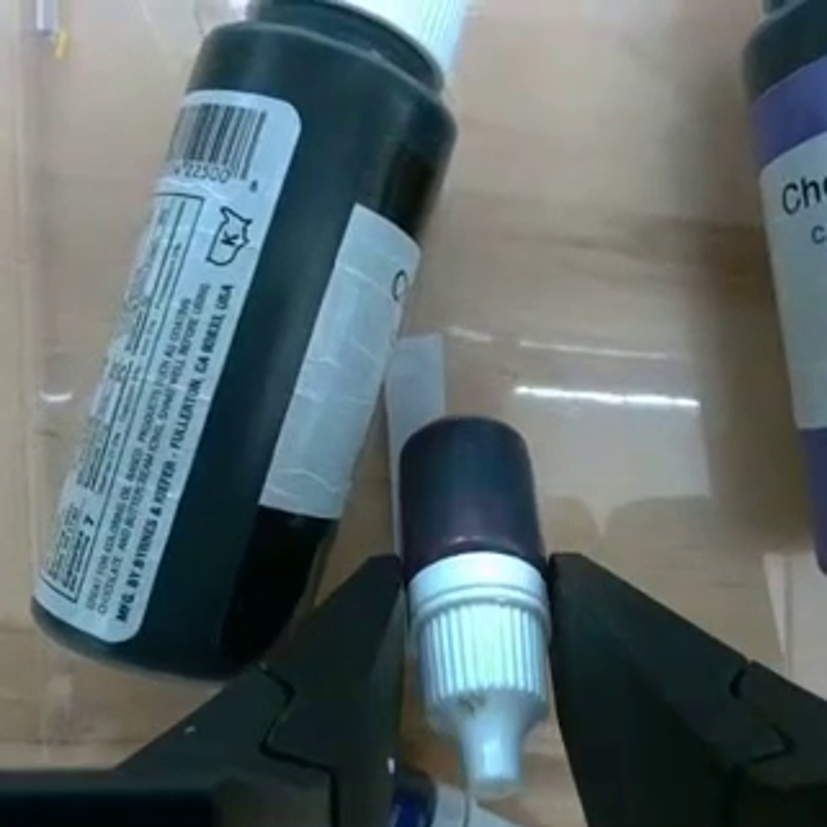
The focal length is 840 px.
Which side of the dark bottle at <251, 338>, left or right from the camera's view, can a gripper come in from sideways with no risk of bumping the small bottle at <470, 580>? left
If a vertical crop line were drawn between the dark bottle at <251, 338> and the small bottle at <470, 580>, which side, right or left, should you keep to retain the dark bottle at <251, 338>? left
